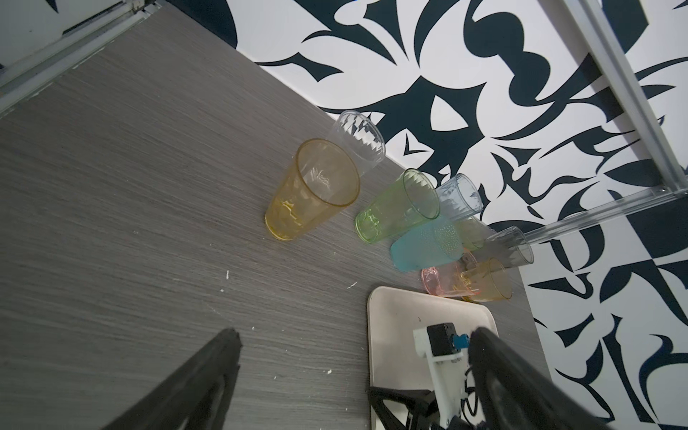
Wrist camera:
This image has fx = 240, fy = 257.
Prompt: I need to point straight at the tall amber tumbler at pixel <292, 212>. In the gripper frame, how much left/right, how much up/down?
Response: left: 6.8 cm, down: 4.6 cm

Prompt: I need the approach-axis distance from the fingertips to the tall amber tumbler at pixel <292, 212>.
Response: 18.9 cm

